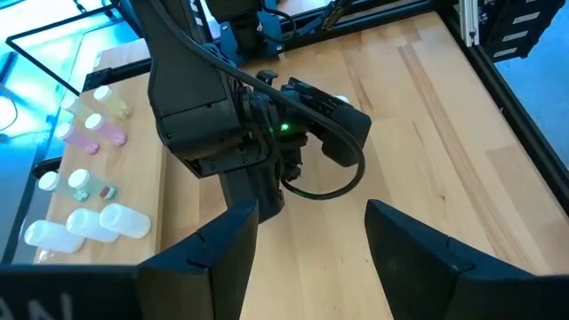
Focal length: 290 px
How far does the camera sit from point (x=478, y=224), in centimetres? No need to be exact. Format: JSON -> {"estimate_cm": 36}
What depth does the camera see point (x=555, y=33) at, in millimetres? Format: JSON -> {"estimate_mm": 1394}
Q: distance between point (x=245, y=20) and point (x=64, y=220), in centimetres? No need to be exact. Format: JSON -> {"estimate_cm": 44}
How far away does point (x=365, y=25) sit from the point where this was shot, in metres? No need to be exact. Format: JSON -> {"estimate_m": 0.54}
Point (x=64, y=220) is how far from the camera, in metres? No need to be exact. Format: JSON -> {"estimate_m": 0.43}
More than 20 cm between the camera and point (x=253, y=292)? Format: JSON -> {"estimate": true}
